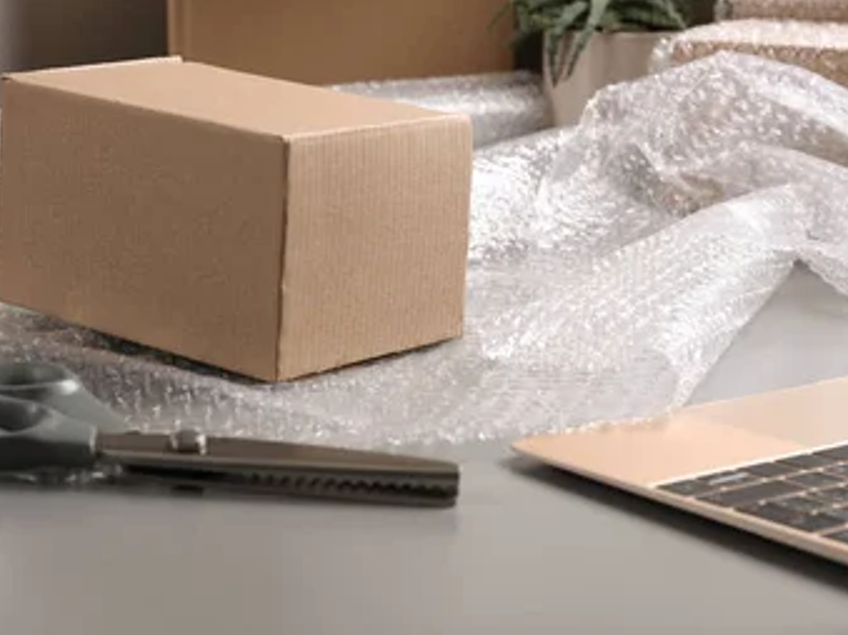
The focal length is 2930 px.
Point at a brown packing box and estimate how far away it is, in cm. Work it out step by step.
Location: (231, 216)
Opposite edges: (1, 181), (466, 251)
Size in pixels = √((466 − 1)² + (251 − 181)²) = 470 px
Real size ≈ 20.2 cm
Distance = focal length × real size ÷ size in pixels = 2930 × 20.2 ÷ 470 = 125.9 cm
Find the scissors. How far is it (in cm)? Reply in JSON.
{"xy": [108, 443], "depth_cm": 111.8}
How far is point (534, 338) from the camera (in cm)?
129.8
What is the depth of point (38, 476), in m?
1.12
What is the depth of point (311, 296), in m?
1.22
